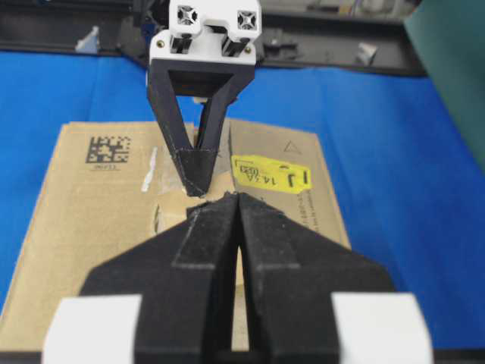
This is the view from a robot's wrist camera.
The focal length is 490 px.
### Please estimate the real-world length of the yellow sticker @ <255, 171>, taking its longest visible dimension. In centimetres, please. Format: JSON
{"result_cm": 6.1}

